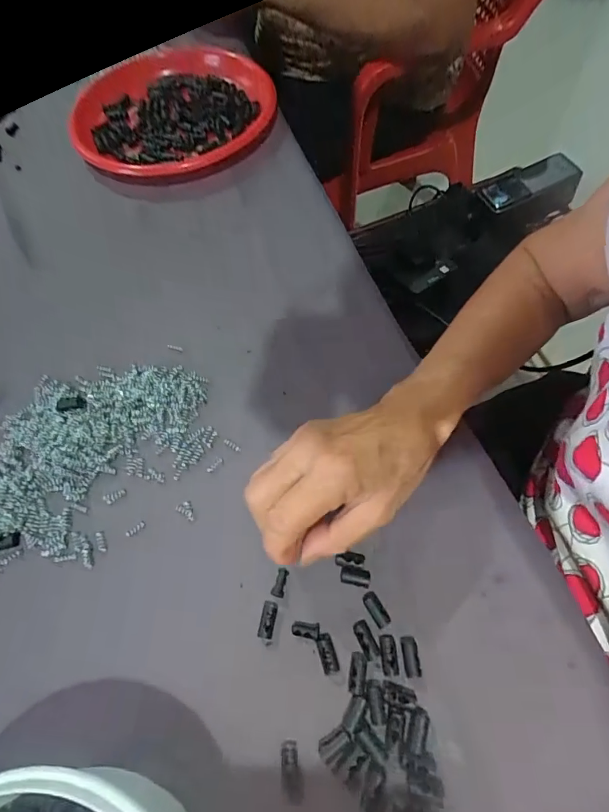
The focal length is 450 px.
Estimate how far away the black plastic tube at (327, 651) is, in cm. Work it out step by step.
Opposite edges: (321, 632), (333, 675)
Physical size ≈ 2.6 cm
Size in pixels = √((333 - 321)² + (675 - 632)²) = 45 px
Depth = focal length × physical size / size in pixels = 450 × 2.6 / 45 = 26.0 cm
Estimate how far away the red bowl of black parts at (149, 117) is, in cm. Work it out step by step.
Opposite edges: (69, 128), (276, 98)
Physical size ≈ 23.5 cm
Size in pixels = √((276 - 69)² + (128 - 98)²) = 209 px
Depth = focal length × physical size / size in pixels = 450 × 23.5 / 209 = 50.6 cm
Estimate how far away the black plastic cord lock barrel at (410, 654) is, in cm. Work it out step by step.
Opposite edges: (407, 636), (414, 678)
Physical size ≈ 2.5 cm
Size in pixels = √((414 - 407)² + (678 - 636)²) = 43 px
Depth = focal length × physical size / size in pixels = 450 × 2.5 / 43 = 26.2 cm
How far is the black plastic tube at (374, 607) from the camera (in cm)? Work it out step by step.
Opposite edges: (365, 593), (386, 626)
Physical size ≈ 2.4 cm
Size in pixels = √((386 - 365)² + (626 - 593)²) = 39 px
Depth = focal length × physical size / size in pixels = 450 × 2.4 / 39 = 27.7 cm
